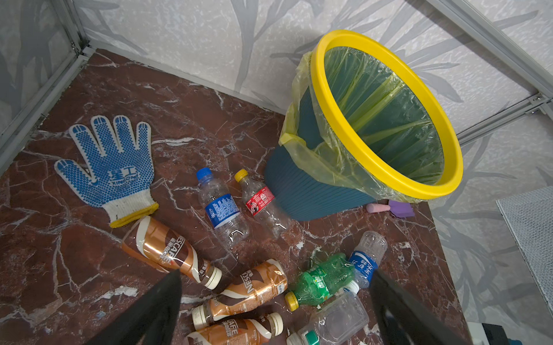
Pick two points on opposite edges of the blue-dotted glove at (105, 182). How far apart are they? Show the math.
True size ≈ 21.5 cm
Edges: (99, 115), (110, 224)
Apparent size = √((110 - 99)² + (224 - 115)²) = 110 px
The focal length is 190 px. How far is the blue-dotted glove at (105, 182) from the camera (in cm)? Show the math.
Distance = focal length × true size / apparent size = 190 × 21.5 / 110 = 37.1 cm
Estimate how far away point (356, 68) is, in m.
0.36
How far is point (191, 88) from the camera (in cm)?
52.2
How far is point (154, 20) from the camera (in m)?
0.45
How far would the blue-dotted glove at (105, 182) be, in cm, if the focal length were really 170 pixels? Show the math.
Distance = focal length × true size / apparent size = 170 × 21.5 / 110 = 33.2 cm
